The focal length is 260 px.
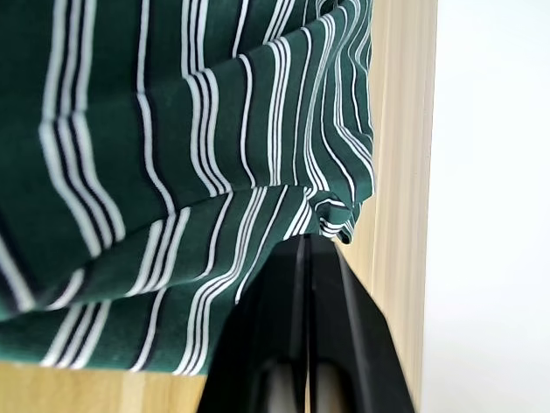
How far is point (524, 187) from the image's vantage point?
0.521 meters

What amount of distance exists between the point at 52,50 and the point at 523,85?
2.359ft

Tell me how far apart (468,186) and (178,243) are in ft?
2.239

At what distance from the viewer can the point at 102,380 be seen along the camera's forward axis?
84mm

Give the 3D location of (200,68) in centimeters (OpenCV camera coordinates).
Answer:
(-2.5, -4.7, 9.4)

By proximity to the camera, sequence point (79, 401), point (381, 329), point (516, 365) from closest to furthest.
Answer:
point (381, 329) < point (79, 401) < point (516, 365)

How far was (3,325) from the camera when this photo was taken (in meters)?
0.061

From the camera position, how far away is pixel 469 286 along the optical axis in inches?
22.08

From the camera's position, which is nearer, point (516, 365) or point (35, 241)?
point (35, 241)

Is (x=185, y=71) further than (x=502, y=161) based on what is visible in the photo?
No

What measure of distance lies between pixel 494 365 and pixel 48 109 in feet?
2.510

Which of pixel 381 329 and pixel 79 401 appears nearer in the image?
pixel 381 329

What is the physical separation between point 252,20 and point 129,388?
5.72 inches

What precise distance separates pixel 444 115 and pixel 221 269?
0.690 m

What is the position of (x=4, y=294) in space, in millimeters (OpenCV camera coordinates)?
(-59, 19, 58)

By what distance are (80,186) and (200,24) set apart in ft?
0.218

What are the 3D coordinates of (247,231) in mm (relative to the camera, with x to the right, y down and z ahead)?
(-12, 11, 113)

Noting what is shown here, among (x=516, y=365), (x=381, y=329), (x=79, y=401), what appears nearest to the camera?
(x=381, y=329)

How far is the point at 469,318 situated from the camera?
552 mm

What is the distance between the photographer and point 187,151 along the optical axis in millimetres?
89

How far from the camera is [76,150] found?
68 mm

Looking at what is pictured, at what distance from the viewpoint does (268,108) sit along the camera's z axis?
117 millimetres

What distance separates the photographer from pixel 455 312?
567 millimetres
